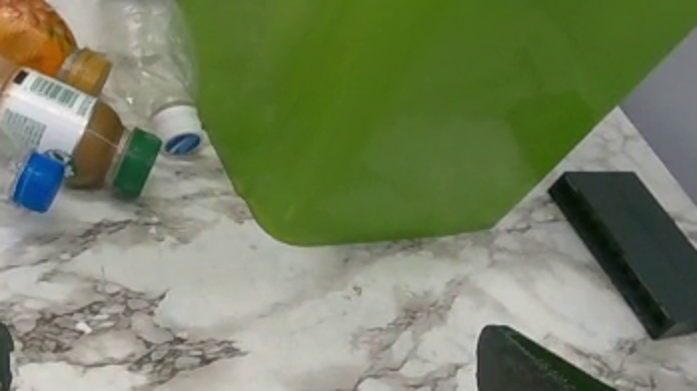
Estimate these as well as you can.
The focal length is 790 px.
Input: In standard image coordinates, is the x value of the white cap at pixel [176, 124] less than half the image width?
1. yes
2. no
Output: 1
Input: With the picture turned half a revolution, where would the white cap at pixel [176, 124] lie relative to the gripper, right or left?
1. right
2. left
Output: 1
